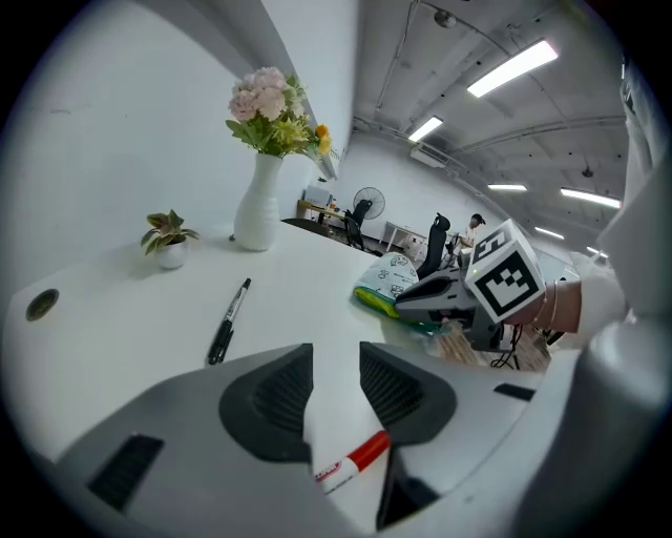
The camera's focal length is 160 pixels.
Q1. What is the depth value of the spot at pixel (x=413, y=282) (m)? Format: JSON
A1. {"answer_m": 0.311}

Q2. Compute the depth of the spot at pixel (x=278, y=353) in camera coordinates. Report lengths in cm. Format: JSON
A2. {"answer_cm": 9.0}

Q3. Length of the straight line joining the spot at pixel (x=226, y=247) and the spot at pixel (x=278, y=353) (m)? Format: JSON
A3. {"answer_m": 0.309}

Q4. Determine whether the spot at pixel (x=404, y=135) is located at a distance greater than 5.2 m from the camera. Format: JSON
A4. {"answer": false}

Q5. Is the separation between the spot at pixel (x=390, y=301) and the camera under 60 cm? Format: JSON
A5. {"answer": true}

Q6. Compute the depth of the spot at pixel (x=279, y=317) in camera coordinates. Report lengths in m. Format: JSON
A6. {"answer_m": 0.189}

